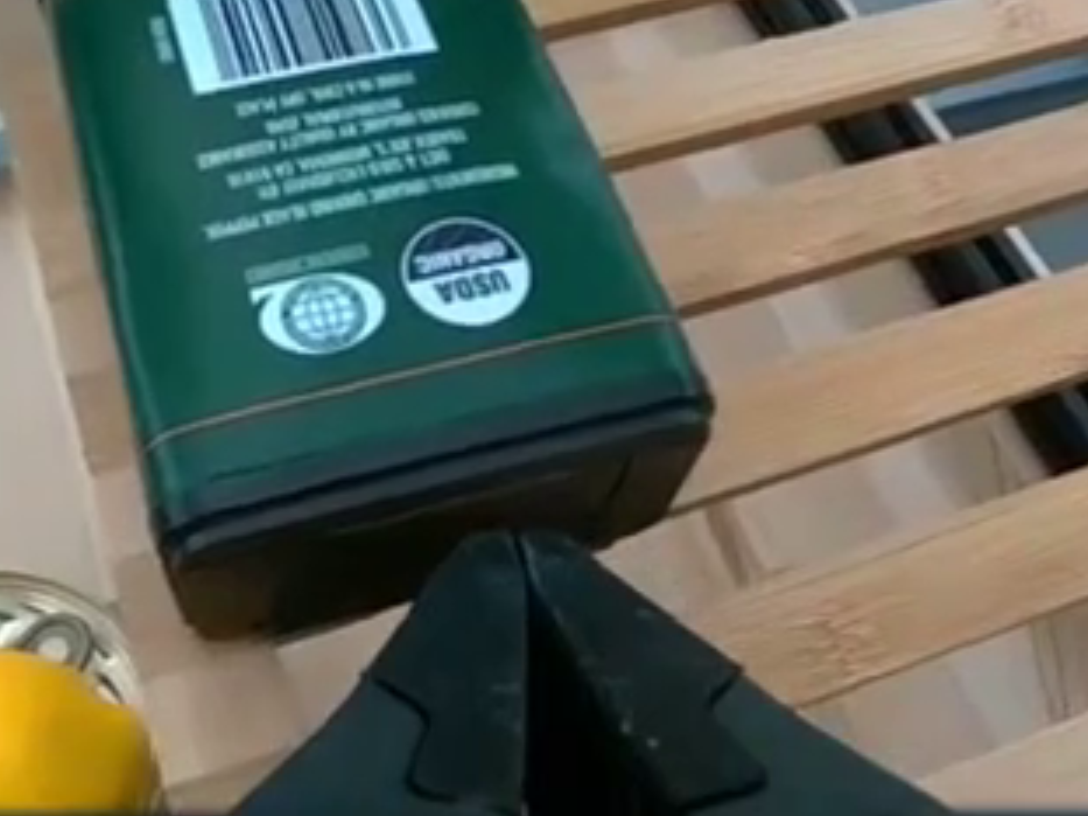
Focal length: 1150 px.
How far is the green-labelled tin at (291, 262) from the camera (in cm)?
12.3
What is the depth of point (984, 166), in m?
0.175
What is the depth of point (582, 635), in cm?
8.2
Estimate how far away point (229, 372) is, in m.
0.114
